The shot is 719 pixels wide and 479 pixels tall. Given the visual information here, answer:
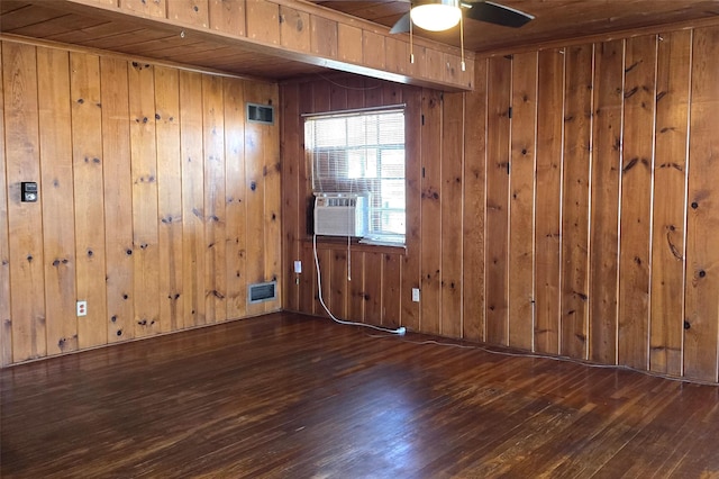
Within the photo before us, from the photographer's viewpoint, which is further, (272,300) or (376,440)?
(272,300)

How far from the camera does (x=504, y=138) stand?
16.0 ft

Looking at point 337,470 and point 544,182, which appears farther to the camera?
point 544,182

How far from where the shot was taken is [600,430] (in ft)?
10.7

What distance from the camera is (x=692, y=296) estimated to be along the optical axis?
411 centimetres

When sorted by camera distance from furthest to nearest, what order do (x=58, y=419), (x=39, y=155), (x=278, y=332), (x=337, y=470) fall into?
(x=278, y=332), (x=39, y=155), (x=58, y=419), (x=337, y=470)

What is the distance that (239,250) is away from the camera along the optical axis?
6.04 m

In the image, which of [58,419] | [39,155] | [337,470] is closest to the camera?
[337,470]

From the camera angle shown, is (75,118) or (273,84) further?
(273,84)

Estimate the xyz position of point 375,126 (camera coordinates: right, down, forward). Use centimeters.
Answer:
(15, -103, 569)

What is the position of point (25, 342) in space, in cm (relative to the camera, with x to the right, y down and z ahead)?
(-243, 75, 455)

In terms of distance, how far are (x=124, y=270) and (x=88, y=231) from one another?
0.45 meters

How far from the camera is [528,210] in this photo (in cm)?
480

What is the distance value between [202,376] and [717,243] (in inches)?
137

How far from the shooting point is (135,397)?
381cm

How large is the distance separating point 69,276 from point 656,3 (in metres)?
4.41

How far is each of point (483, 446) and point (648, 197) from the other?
221 centimetres

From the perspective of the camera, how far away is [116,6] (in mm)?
2791

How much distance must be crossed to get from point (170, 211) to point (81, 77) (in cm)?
129

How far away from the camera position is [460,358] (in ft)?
15.3

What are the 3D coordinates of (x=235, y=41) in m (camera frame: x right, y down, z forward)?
(-0.66, -1.06, 3.34)

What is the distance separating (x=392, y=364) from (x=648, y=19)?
9.32 ft

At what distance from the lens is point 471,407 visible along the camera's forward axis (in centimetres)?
360
